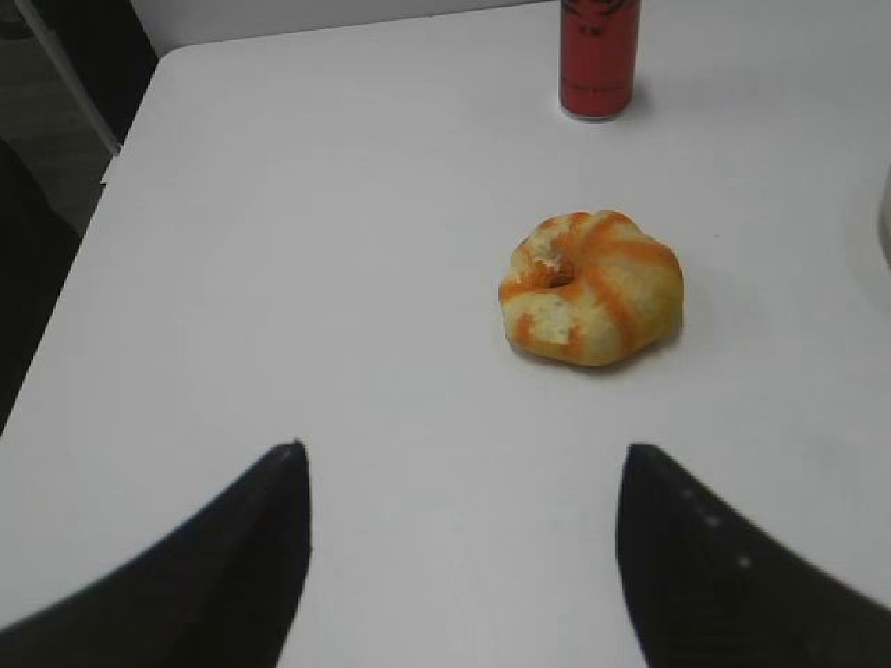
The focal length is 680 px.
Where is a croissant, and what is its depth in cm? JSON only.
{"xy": [593, 288], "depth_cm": 33.8}
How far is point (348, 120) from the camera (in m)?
0.529
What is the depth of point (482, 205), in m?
0.461
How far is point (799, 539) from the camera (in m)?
0.301
